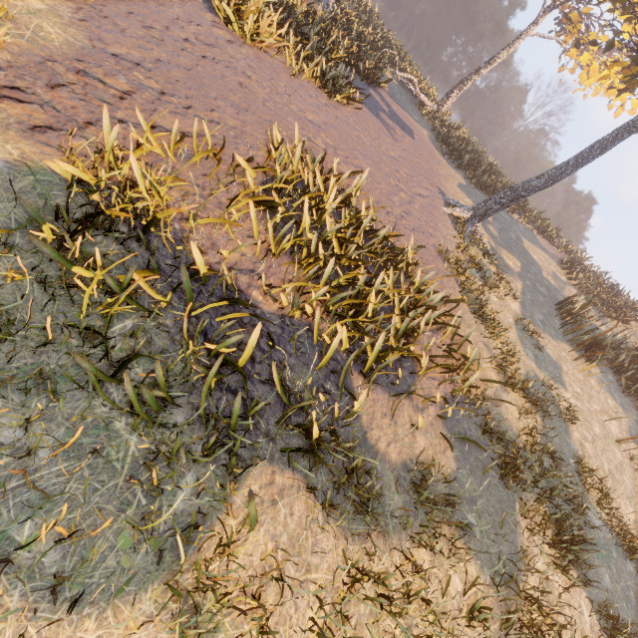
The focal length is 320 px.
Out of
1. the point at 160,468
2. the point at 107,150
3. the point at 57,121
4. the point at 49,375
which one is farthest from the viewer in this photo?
the point at 57,121

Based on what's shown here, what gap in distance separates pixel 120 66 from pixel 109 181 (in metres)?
3.64

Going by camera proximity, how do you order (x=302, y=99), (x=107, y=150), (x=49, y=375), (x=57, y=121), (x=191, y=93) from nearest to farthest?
(x=49, y=375) < (x=107, y=150) < (x=57, y=121) < (x=191, y=93) < (x=302, y=99)

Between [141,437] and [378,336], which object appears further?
[378,336]

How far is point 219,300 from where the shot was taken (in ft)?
13.5

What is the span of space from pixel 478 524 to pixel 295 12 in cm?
2053

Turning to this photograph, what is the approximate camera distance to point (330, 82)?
37.9 ft

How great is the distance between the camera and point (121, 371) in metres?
3.17

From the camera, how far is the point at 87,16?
619 cm

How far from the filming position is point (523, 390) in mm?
8664

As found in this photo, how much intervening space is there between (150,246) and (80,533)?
10.0 feet

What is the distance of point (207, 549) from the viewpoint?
282cm

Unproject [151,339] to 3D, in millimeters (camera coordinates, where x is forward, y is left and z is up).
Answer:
(3500, 1843, -224)

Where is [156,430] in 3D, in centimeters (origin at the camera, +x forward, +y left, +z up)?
(290, 148, -101)

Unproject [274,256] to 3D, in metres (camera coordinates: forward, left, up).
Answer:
(5.17, 0.72, 1.01)

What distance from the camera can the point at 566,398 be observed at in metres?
10.0

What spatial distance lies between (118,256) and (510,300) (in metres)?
12.8

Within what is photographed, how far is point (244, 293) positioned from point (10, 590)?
347cm

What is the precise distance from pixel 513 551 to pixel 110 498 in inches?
239

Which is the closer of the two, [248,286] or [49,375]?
[49,375]

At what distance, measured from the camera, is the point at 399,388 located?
573 cm

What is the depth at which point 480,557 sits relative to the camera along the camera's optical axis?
467cm

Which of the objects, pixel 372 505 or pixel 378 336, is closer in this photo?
pixel 372 505
